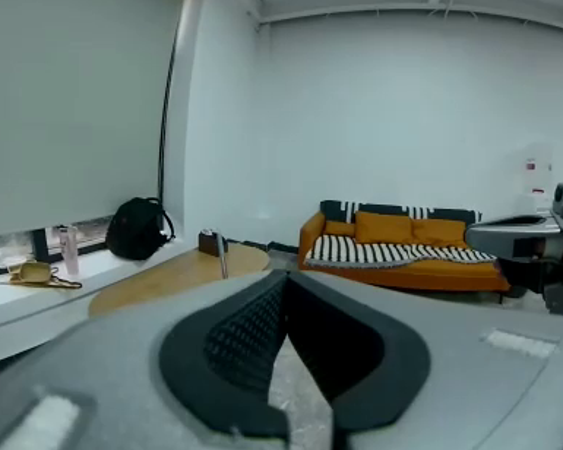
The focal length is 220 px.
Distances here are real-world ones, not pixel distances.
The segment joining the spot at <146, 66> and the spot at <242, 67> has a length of 1.0 meters.
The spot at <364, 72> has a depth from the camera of 1.8 meters.
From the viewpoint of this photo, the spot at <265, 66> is 2.1 meters away.
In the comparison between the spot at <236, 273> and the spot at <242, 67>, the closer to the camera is the spot at <236, 273>.
